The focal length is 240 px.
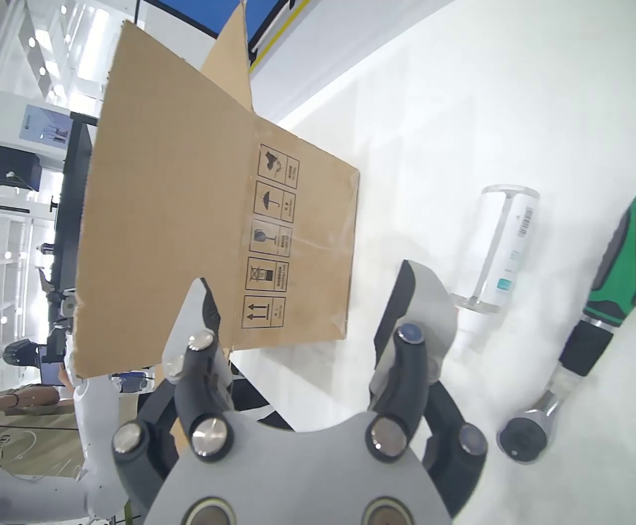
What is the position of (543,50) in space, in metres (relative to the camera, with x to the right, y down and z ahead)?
(0.205, -0.185, 0.179)

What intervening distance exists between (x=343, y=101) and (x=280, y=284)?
0.32 m

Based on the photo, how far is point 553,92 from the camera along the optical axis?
0.575 feet

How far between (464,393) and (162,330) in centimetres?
27.5

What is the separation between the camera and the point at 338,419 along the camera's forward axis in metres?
0.34

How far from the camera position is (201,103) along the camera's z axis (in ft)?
0.67

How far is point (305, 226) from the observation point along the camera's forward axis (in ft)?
0.98

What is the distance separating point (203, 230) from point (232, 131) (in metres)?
0.10

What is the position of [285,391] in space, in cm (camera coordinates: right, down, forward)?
(-4.6, 24.4, 44.9)

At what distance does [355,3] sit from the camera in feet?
4.60

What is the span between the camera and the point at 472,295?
0.617 feet

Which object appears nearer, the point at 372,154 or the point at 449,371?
the point at 449,371

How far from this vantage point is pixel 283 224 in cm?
27.6

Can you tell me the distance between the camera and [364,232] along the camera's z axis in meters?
0.33

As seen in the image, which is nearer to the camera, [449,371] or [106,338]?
[106,338]

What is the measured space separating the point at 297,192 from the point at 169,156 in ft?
0.45

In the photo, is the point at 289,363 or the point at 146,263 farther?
the point at 289,363

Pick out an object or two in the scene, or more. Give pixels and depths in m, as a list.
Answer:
- white label (506, 249): 0.177 m
